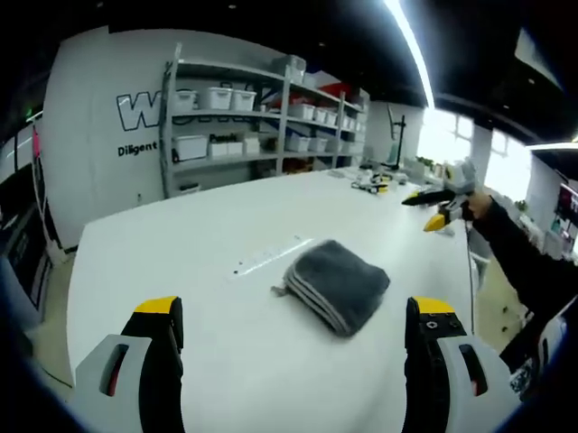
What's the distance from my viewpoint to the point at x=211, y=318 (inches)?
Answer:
Estimated at 11.6 in.
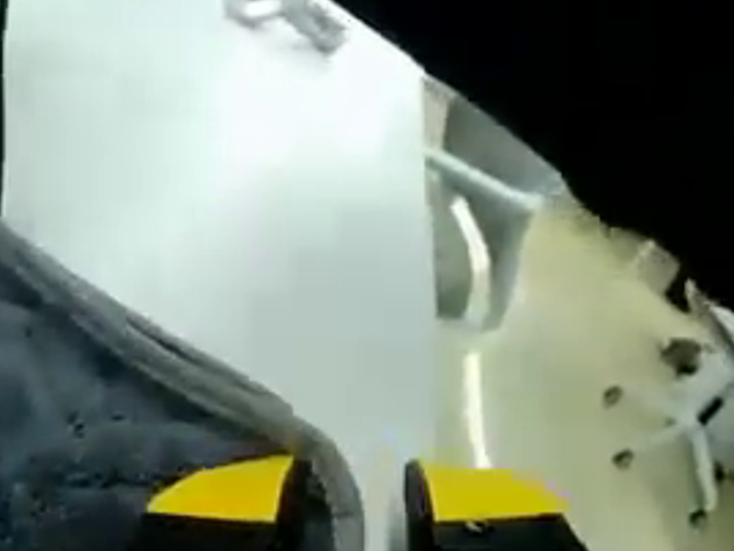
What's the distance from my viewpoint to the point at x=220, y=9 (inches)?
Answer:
Estimated at 20.1 in.
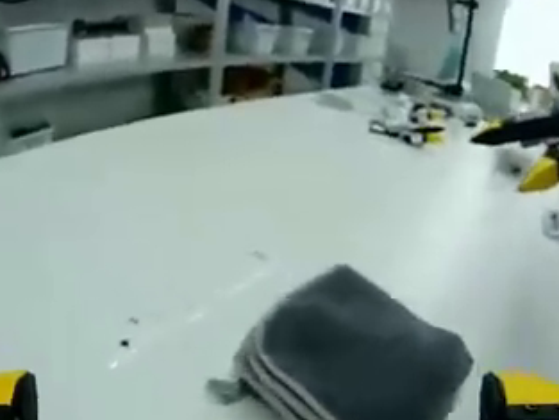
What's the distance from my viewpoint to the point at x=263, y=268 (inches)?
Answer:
Estimated at 19.2 in.
